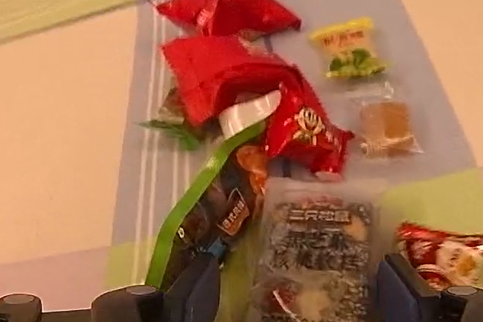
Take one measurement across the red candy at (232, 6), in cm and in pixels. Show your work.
Real size ≈ 6.5 cm
Edges: (165, 1), (292, 11)
Apparent size = √((292 - 165)² + (11 - 1)²) = 127 px
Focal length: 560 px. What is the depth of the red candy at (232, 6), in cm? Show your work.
Depth = focal length · real size / apparent size = 560 · 6.5 / 127 = 28.7 cm
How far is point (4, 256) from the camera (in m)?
0.209
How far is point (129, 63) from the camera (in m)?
0.289
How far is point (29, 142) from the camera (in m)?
0.255
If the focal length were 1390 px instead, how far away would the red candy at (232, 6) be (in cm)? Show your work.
Depth = focal length · real size / apparent size = 1390 · 6.5 / 127 = 71.1 cm
